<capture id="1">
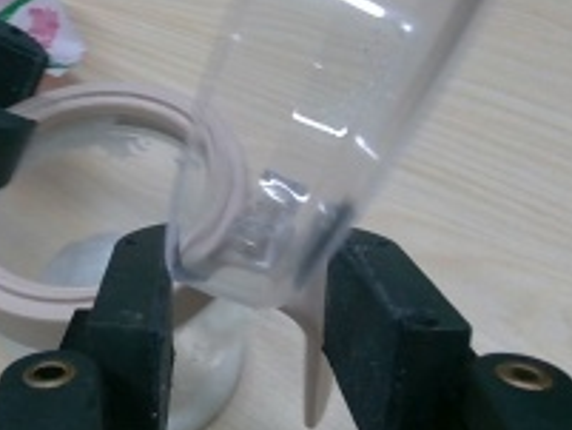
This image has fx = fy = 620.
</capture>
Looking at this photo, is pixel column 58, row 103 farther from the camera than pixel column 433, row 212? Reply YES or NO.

NO

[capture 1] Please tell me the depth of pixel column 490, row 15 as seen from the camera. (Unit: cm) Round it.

about 37 cm

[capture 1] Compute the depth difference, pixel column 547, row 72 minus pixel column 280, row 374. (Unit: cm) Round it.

about 12 cm

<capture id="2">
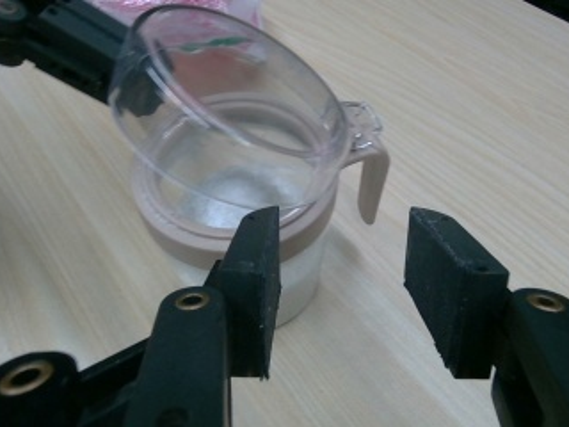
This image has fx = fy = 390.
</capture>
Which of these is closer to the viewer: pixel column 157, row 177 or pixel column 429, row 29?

pixel column 157, row 177

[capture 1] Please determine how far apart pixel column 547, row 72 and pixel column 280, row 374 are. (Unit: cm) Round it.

about 22 cm

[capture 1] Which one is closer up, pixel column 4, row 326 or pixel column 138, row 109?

pixel column 4, row 326

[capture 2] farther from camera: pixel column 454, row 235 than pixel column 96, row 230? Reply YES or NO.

NO

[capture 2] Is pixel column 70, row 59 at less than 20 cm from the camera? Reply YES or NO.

YES

